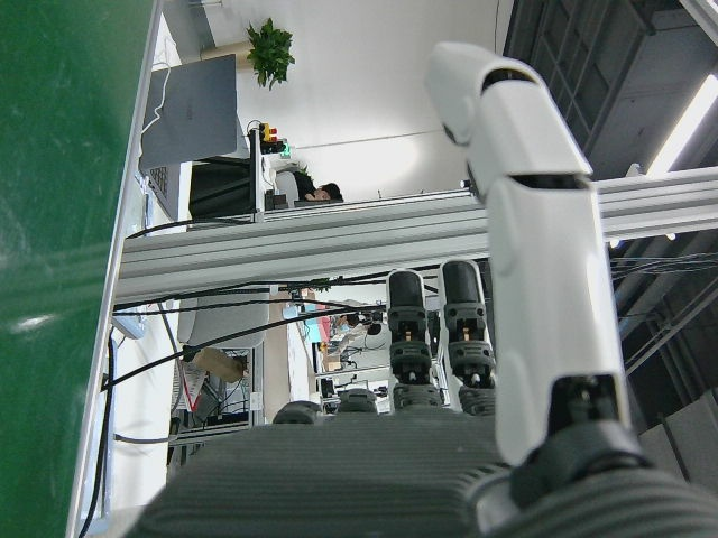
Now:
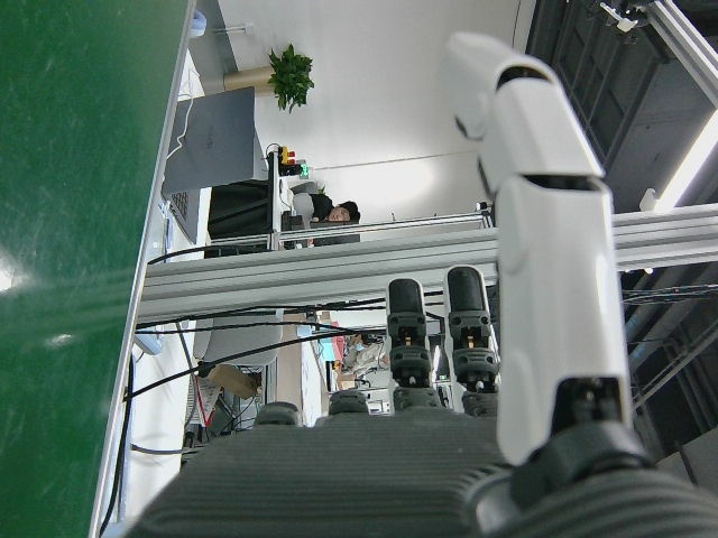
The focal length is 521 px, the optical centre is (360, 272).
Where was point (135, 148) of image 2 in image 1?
[106, 103]
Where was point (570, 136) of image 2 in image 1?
moved
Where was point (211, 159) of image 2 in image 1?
[191, 132]
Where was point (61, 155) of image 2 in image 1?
[15, 100]
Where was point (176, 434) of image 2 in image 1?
[162, 421]
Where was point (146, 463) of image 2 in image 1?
[131, 453]
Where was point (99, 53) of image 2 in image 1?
out of view
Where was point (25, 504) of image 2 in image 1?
out of view
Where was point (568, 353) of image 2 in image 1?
moved
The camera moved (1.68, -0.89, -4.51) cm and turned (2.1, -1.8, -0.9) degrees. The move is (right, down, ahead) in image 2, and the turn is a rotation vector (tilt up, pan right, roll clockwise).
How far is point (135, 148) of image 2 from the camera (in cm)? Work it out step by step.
In image 1: (106, 103)
Lens distortion: small
Without the rotation = (106, 103) rotated by (-2.1, 1.8, 0.9) degrees = (131, 122)
Shift in y = 122 - 148 = -26 px
Pixels from centre = 122 - 272 = -150 px
Depth = (focal length · move down - pixels from centre · move ahead) / shift = (521 · (-0.89) - (-150) · (-4.51)) / (-26) = (-463.69 - 676.5) / (-26) = -1140.19 / (-26) = 43.9 cm
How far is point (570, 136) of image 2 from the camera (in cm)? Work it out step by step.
In image 1: it moved, so can't triangulate
Depth by eye ≈ 11.4 cm
